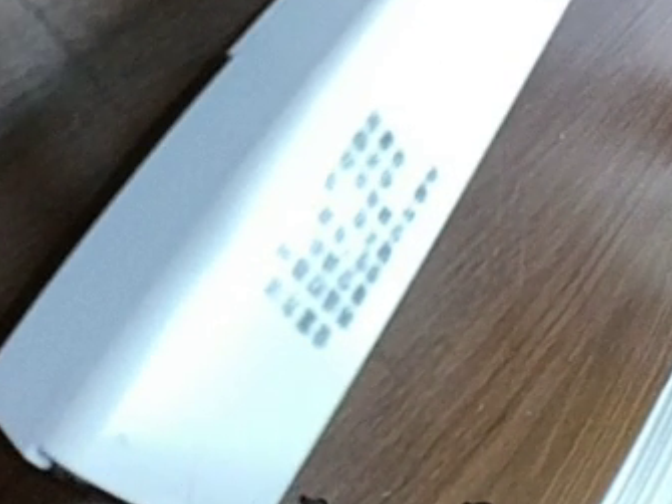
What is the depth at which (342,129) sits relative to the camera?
6.9cm

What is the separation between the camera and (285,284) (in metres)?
0.067

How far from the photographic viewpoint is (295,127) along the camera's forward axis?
0.216ft

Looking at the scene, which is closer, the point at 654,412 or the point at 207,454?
the point at 207,454

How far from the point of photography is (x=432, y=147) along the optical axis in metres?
0.080

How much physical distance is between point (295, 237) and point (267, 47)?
0.026 metres

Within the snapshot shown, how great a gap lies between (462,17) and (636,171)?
148 mm

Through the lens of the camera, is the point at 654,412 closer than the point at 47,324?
No

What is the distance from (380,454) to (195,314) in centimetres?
7.9

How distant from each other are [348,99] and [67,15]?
0.034 meters

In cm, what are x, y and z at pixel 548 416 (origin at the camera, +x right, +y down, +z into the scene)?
(6.1, 4.9, 18.7)

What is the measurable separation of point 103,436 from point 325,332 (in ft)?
0.089

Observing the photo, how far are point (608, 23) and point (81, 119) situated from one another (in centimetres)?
15.1

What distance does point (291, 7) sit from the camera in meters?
0.082

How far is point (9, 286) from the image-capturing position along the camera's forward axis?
7.2cm

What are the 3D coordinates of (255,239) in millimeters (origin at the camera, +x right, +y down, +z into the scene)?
(-8, -1, 64)

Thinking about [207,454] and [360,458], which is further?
[360,458]

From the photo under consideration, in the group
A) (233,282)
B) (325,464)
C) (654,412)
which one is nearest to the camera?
(233,282)

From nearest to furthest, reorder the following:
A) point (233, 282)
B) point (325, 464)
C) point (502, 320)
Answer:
point (233, 282) < point (325, 464) < point (502, 320)

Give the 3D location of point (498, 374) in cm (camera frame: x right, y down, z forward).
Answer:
(3.9, 3.0, 15.9)

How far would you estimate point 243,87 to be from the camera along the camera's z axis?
7.4 cm

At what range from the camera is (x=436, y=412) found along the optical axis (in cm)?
14.1

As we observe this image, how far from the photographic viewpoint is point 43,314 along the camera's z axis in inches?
2.64
